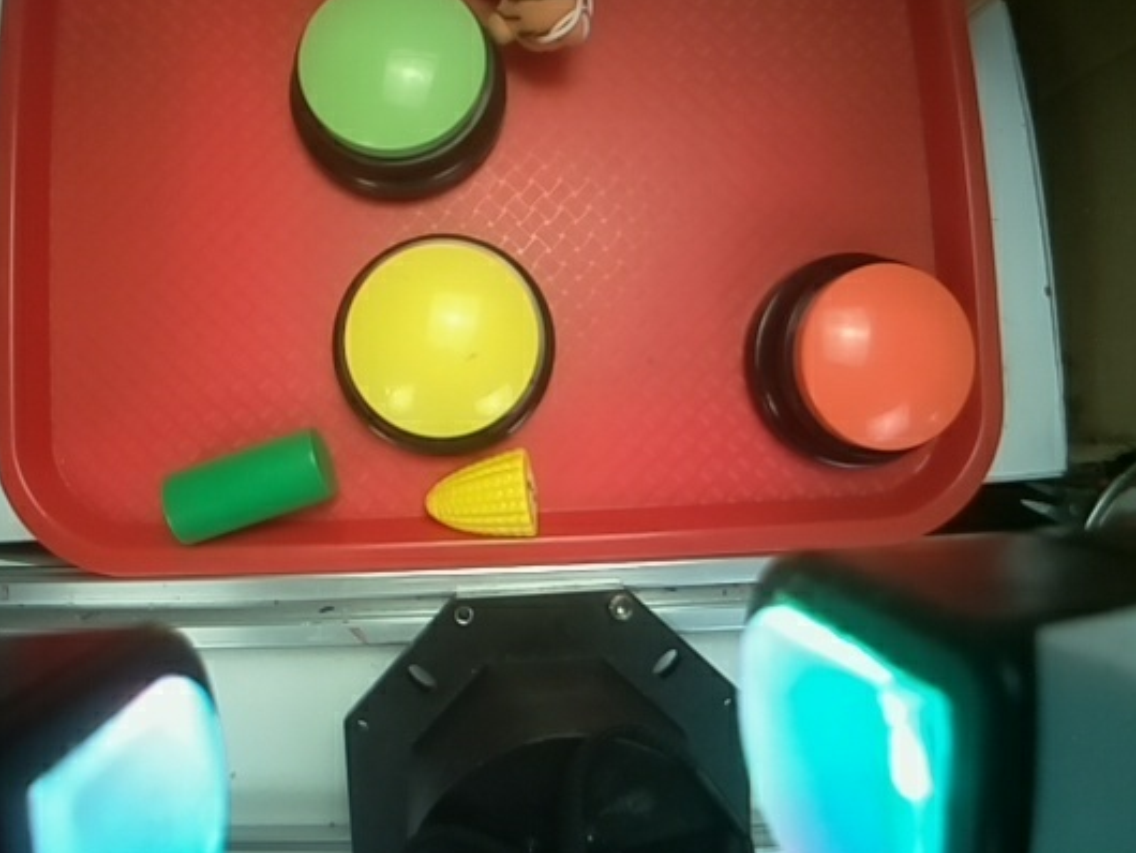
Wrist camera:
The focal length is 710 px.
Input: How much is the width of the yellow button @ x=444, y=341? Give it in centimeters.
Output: 8.4 centimeters
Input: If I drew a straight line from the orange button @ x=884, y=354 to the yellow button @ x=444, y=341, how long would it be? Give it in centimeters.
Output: 16.8 centimeters
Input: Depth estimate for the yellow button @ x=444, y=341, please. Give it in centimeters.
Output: 26.4 centimeters
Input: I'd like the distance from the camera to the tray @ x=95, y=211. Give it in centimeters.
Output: 29.4 centimeters
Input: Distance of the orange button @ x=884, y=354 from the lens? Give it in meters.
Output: 0.265 meters
